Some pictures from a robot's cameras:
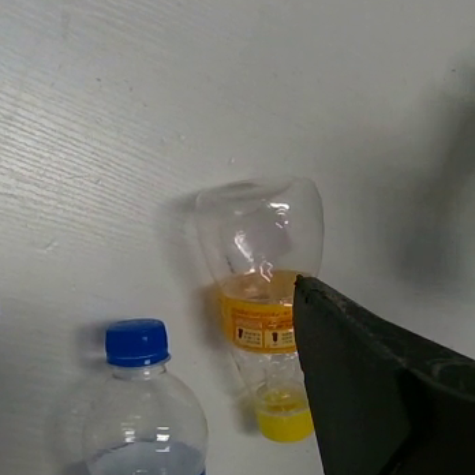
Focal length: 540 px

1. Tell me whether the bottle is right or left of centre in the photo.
left
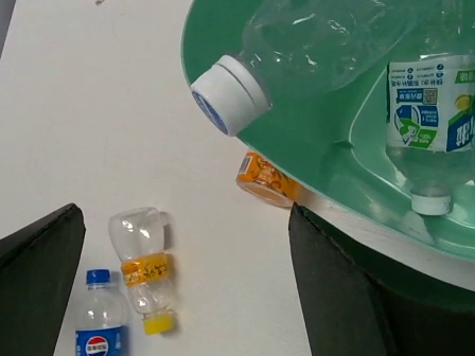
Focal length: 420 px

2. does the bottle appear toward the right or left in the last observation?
left
